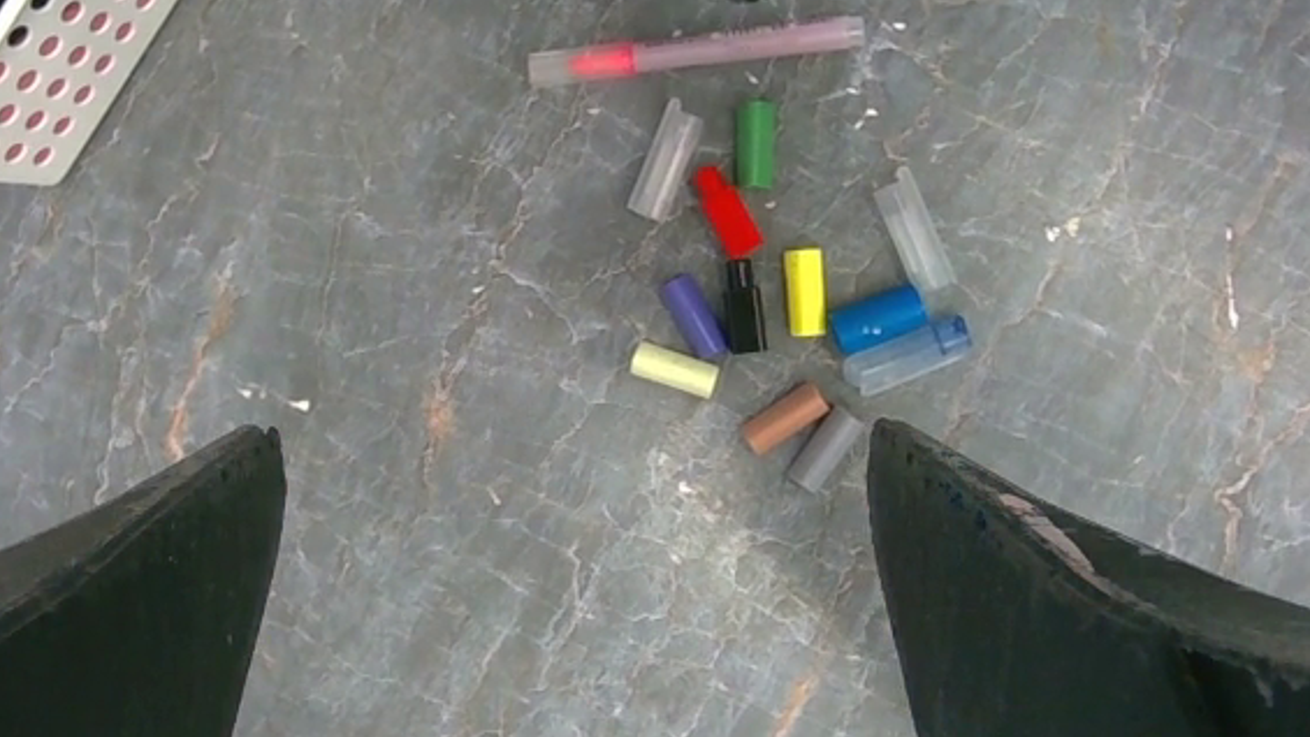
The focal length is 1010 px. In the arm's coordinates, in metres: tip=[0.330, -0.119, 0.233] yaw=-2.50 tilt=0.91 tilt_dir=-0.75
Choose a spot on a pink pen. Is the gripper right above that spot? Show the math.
Pink pen: at (606, 61)
Spot straight below the gripper: (706, 372)
Offset right in the picture ≈ -0.034 m
Offset up in the picture ≈ 0.112 m
Picture right, in the arm's axes = (cos(yaw), sin(yaw)) = (cos(-2.50), sin(-2.50)) = (-0.801, -0.598)
Picture up, in the arm's axes = (-sin(yaw), cos(yaw)) = (0.598, -0.801)
Move = offset right * picture right + offset up * picture up = -0.034 * (-0.801, -0.598) + 0.112 * (0.598, -0.801) = (0.094, -0.069) m
Target = tip + move = (0.330, -0.119) + (0.094, -0.069) = (0.424, -0.188) m
Length of the move = sqrt(0.094^2 + (-0.069)^2) = 0.117 m
Lined up (within 0.02 m)? 0.117 >= 0.02, so no
